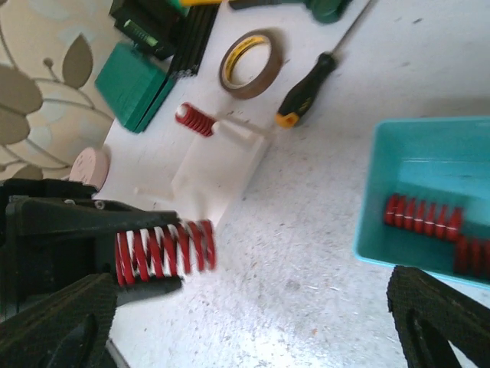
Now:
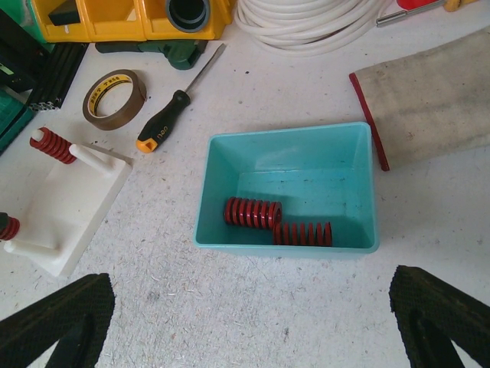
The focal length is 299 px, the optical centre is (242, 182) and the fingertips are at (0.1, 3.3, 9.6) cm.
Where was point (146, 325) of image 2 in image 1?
[285, 312]
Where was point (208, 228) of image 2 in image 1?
[369, 234]
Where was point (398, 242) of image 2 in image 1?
out of view
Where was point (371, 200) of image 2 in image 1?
out of view
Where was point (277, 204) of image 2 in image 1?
[460, 211]
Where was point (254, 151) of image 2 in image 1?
[431, 138]
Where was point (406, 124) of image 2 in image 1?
out of view
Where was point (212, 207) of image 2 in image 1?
[373, 208]
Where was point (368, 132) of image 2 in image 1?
out of view
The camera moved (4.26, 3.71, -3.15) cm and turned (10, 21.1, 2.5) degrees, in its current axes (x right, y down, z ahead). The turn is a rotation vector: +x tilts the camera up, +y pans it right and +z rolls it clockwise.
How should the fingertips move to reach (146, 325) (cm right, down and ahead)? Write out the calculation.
In image 1: (285, 312)
Lens distortion: small
Without the rotation = (285, 312) rotated by (-10, -21.1, -2.5) degrees = (180, 383)
Disparity in y = 383 - 325 = 58 px
Pixels from centre = 383 - 182 = 201 px
Depth = (focal length * move down - pixels from centre * move ahead) / disparity = (299 * 3.71 - 201 * (-3.15)) / 58 = (1109.29 - (-633.15)) / 58 = 1742.44 / 58 = 30.0 cm
Right of the camera: about -9.8 cm
Down from the camera: about 14.5 cm
From the fingertips = (right, down, depth) - fingertips = (-9.8, 14.5, 30.0) - (0.1, 3.3, 9.6) = (-9.9, 11.2, 20.4) cm
Is that point where the fingertips would close? no
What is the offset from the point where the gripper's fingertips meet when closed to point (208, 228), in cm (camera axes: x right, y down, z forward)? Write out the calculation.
In image 1: (369, 234)
Lens distortion: small
Without the rotation = (369, 234) rotated by (-10, -21.1, -2.5) degrees = (258, 281)
Disparity in y = 281 - 228 = 53 px
Pixels from centre = 281 - 182 = 99 px
Depth = (focal length * move down - pixels from centre * move ahead) / disparity = (299 * 3.71 - 99 * (-3.15)) / 53 = (1109.29 - (-311.85)) / 53 = 1421.14 / 53 = 26.8 cm
Right of the camera = (x - centre x) * depth / focal length = (208 - 242) * 26.8 / 299 = -3.0 cm
Down from the camera = (y - centre y) * depth / focal length = (228 - 182) * 26.8 / 299 = 4.1 cm
From the fingertips = (right, down, depth) - fingertips = (-3.0, 4.1, 26.8) - (0.1, 3.3, 9.6) = (-3.1, 0.8, 17.2) cm
Is that point where the fingertips would close? no
